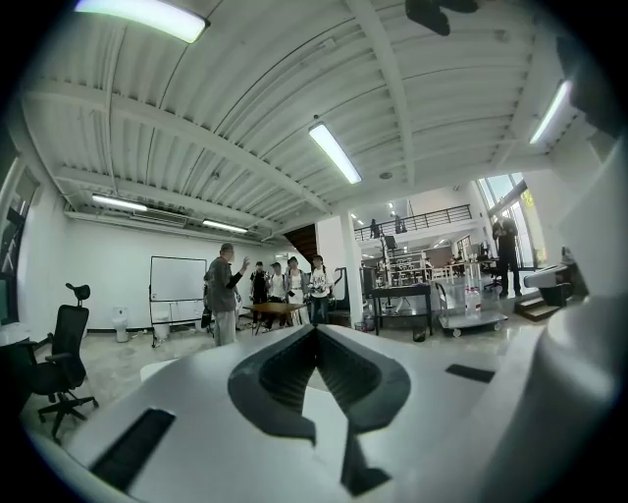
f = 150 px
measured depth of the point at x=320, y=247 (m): 3.90
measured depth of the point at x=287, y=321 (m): 3.40
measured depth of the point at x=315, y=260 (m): 2.85
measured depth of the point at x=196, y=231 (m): 3.40
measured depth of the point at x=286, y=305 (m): 2.53
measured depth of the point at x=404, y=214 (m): 7.40
